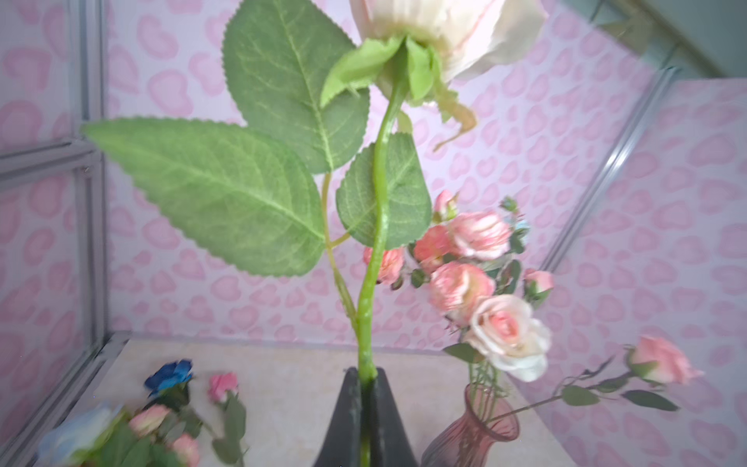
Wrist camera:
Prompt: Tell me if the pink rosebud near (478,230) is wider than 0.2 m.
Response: No

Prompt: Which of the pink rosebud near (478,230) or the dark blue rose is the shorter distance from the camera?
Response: The pink rosebud

